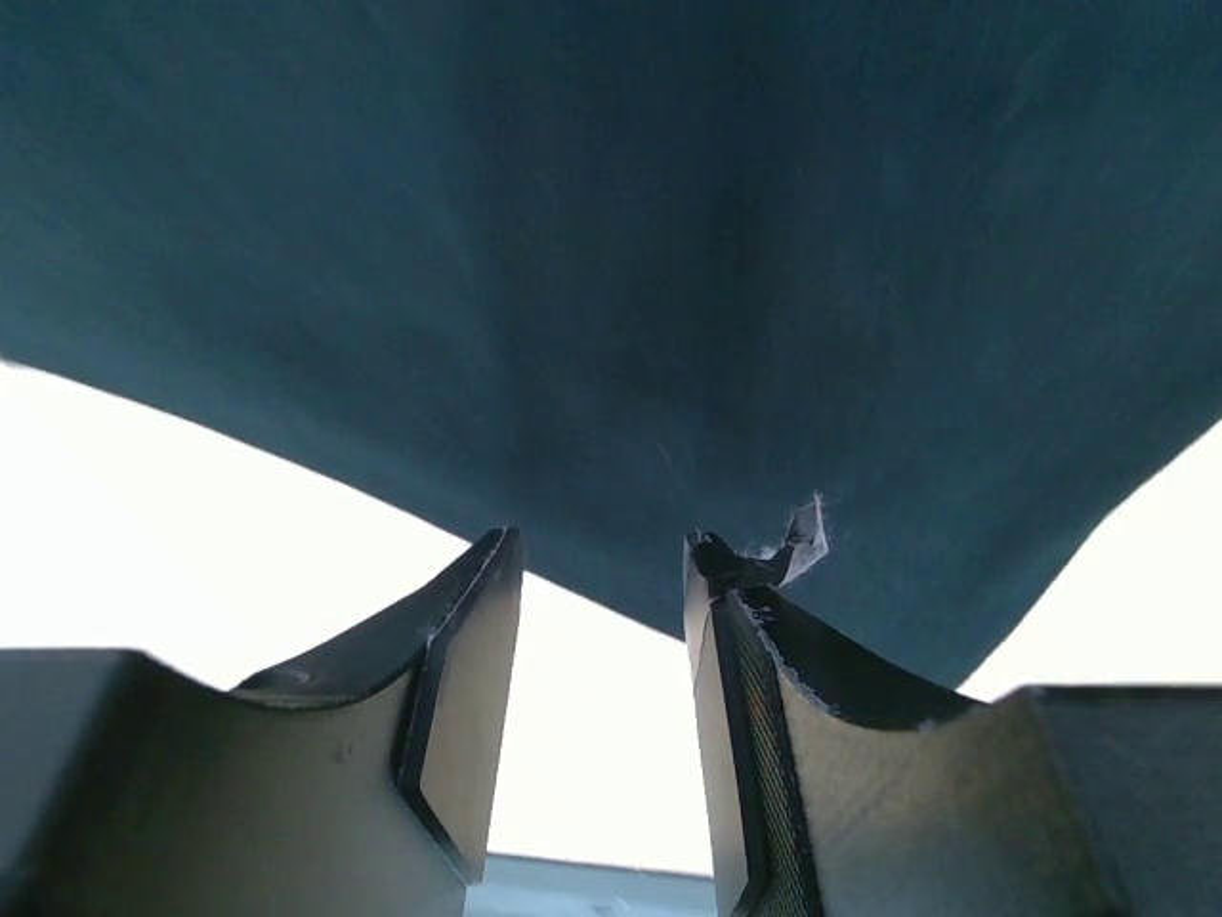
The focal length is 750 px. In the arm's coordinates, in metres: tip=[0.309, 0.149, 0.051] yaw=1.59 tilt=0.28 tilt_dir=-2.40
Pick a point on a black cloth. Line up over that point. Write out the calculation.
Black cloth: pixel (613, 277)
Going straight down, the gripper lands at: (628, 449)
Gap right in the image: about -0.003 m
Gap up in the image: about 0.043 m
Image right, in the arm's axes = (cos(yaw), sin(yaw)) = (cos(1.59), sin(1.59)) = (-0.019, 1.000)
Image up, in the arm's axes = (-sin(yaw), cos(yaw)) = (-1.000, -0.019)
Move = gap right * image right + gap up * image up = -0.003 * (-0.019, 1.000) + 0.043 * (-1.000, -0.019) = (-0.043, -0.004) m
New position = tip + move = (0.309, 0.149) + (-0.043, -0.004) = (0.266, 0.145) m
Length of the move = sqrt((-0.043)^2 + (-0.004)^2) = 0.043 m
Lined up already (within 0.02 m)? 0.043 >= 0.02, so no
